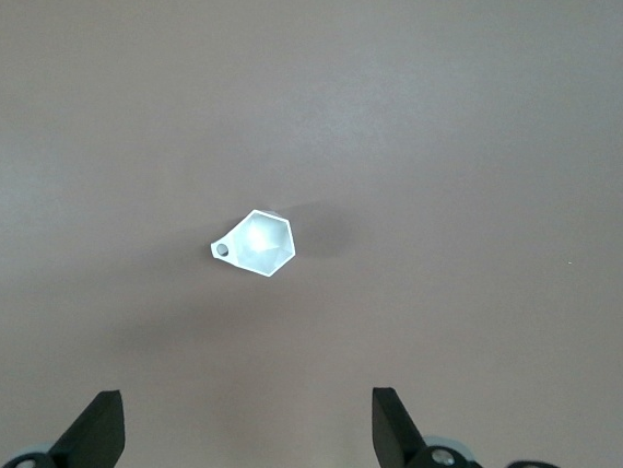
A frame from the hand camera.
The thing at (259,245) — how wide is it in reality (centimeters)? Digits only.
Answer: 10.1
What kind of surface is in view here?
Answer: It is a plain, smooth, greyish-beige surface with a soft sheen.
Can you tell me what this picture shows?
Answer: A small white angular piece with a hole in its pointed tab sits on a plain greyish-beige surface, with two black gripper fingers at the bottom edge.
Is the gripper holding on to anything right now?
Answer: No, nothing is between its fingers.
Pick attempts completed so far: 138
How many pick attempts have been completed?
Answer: 138 pick attempts
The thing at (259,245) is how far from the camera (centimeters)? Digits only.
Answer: 62.2
